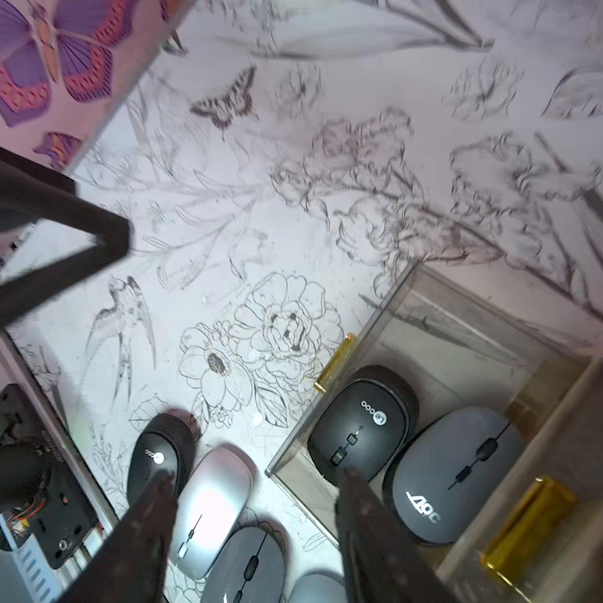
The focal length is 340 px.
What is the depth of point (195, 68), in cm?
42.1
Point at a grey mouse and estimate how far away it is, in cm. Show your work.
Pixel: (244, 579)
Edge pixels: (213, 564), (284, 564)
Size in pixels = 284 − 213 = 71 px
Actual size ≈ 6.2 cm
Distance from the camera = focal length × actual size / size in pixels = 340 × 6.2 / 71 = 29.7 cm
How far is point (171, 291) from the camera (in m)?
0.383
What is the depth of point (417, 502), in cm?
23.6
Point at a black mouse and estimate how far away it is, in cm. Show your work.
Pixel: (365, 425)
Edge pixels: (324, 478), (402, 378)
Size in pixels = √((402 − 324)² + (478 − 378)²) = 127 px
Actual size ≈ 9.7 cm
Distance from the camera = focal length × actual size / size in pixels = 340 × 9.7 / 127 = 26.0 cm
